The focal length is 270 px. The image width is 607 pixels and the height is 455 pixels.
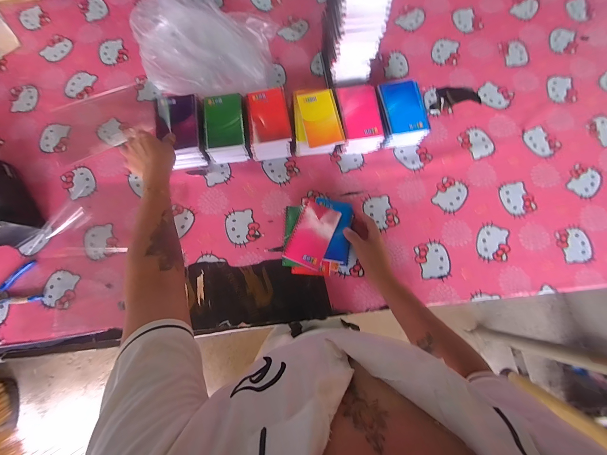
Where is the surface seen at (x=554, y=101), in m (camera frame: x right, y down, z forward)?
(0.652, -0.328, 0.699)

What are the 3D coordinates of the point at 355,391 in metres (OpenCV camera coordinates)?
(0.053, 0.165, 0.271)

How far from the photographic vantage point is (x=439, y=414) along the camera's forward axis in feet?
0.730

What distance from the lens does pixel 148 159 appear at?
477 millimetres

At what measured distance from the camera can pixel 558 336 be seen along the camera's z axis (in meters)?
1.545

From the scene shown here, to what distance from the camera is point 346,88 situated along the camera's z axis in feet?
2.085

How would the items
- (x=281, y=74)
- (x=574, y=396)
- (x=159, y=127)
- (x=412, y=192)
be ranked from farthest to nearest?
(x=574, y=396) → (x=281, y=74) → (x=412, y=192) → (x=159, y=127)

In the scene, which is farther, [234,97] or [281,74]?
[281,74]

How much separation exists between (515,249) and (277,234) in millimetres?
545

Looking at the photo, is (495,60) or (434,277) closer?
(434,277)

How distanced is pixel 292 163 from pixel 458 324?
4.562ft

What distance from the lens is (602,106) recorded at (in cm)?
68.7

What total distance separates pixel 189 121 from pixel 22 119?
469 mm

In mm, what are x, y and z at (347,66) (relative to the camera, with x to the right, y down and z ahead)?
(99, -359, 598)

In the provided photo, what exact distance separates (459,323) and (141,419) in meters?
1.644

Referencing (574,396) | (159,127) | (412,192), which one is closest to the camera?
(159,127)

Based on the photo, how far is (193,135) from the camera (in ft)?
1.926

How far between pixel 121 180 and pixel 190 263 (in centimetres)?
27.0

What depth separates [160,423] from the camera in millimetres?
208

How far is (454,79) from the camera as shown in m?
0.701

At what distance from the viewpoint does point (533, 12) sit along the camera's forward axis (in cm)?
75.2

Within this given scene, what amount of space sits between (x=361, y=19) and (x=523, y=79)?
1.671 ft

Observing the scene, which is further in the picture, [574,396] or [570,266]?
[574,396]
